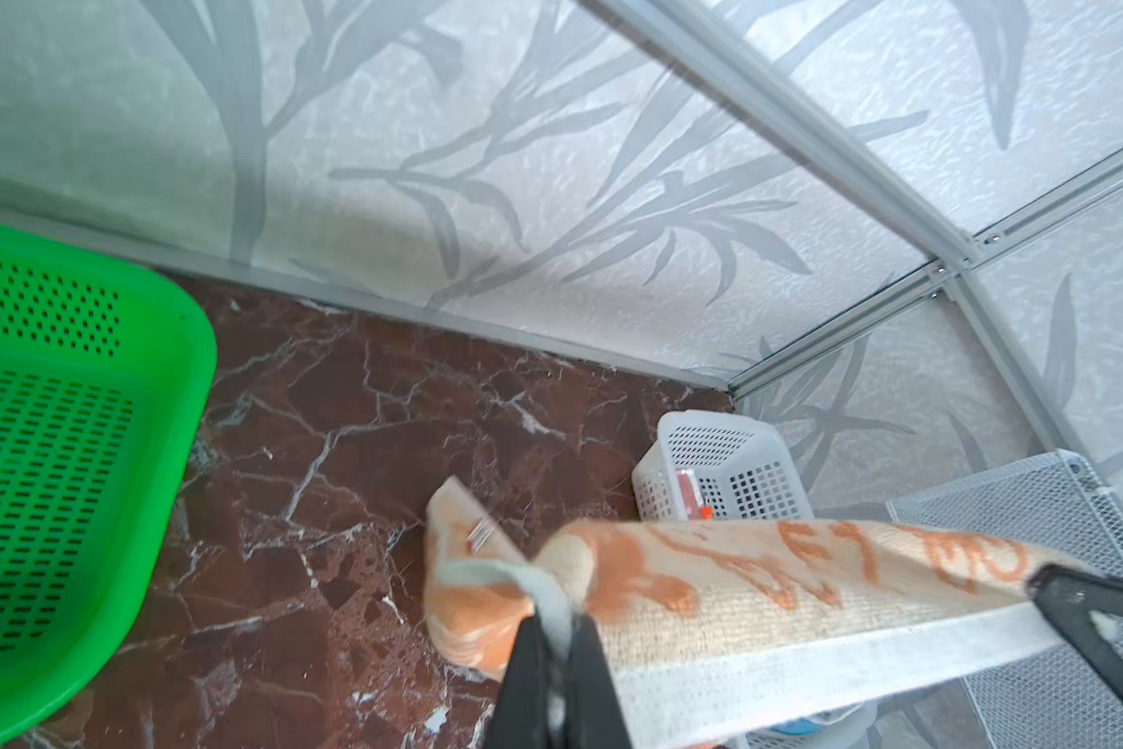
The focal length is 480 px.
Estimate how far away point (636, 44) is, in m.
0.382
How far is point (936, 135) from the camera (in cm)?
50.1
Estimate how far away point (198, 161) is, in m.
0.406
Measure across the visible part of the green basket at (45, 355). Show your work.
True size ≈ 26.2 cm
Edge pixels: (46, 241), (46, 717)
Apparent size = 717 - 241 = 476 px
